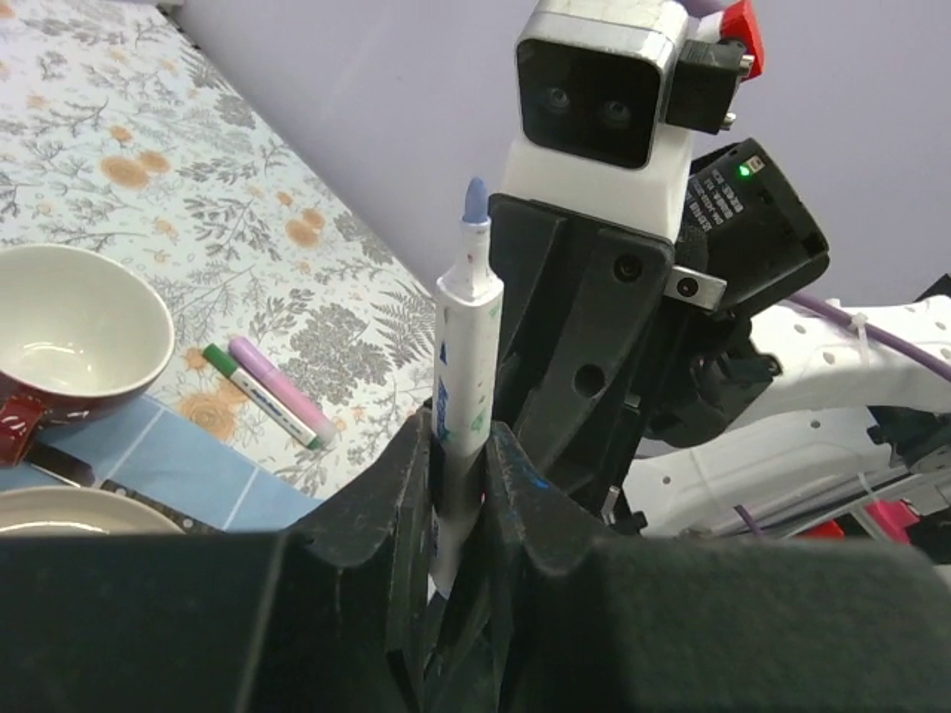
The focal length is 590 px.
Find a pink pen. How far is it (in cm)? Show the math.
Pixel: (242, 349)
Edges: (232, 339), (336, 443)
Size in the image = sqrt((336 - 232)^2 + (443 - 339)^2) = 147 px
Actual size ≈ 12.4 cm
Depth = focal length * actual size / size in the image = 590 * 12.4 / 147 = 49.8 cm
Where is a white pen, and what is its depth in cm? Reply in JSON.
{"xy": [470, 290], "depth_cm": 10.9}
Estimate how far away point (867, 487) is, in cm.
67.8
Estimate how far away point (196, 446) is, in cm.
42.9
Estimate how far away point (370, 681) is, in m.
0.064
